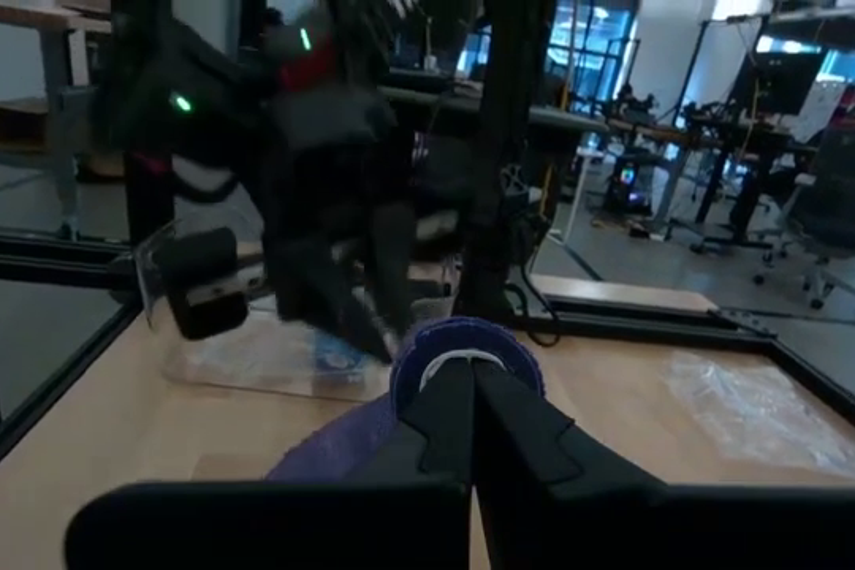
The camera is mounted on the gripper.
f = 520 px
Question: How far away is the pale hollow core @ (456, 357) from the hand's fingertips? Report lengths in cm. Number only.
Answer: 0.8

